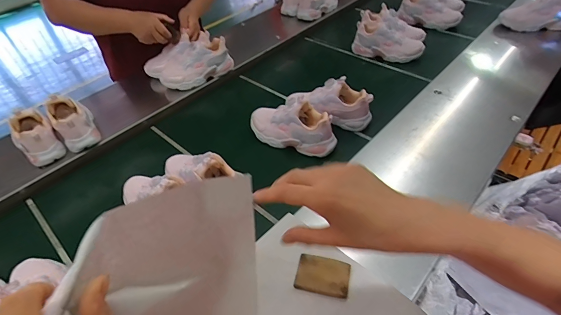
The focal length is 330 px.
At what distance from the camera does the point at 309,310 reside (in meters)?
0.434

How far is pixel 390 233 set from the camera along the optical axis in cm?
27.0

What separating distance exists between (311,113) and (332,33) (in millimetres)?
1098

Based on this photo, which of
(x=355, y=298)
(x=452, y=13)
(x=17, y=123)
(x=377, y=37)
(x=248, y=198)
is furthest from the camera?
(x=452, y=13)

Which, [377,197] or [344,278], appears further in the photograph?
[344,278]

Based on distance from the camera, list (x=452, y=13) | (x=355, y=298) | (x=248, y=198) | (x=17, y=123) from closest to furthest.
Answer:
(x=248, y=198), (x=355, y=298), (x=17, y=123), (x=452, y=13)

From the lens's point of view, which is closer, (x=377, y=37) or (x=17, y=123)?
(x=17, y=123)

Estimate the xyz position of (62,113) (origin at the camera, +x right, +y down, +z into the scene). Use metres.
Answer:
(-0.525, -0.106, 0.790)

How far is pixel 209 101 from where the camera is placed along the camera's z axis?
101.4 cm

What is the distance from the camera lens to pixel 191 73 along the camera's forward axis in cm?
90.5

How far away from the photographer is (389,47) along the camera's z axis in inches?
38.18

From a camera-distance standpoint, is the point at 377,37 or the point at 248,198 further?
the point at 377,37

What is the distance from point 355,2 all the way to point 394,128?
38.41 inches

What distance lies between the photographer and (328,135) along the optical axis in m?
0.726

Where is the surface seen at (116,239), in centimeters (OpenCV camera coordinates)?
(-12.1, 6.1, 24.1)

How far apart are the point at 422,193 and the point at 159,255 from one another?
55.4cm

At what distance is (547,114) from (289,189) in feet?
3.926

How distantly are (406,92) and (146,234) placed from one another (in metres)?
0.940

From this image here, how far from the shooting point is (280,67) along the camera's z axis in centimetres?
175.6

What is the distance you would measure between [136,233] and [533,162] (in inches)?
41.31

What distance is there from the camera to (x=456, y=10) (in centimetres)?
110.8

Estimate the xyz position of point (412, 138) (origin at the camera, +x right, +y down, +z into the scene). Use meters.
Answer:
(0.293, -0.043, 0.728)

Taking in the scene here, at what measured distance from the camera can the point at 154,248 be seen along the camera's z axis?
0.265 meters
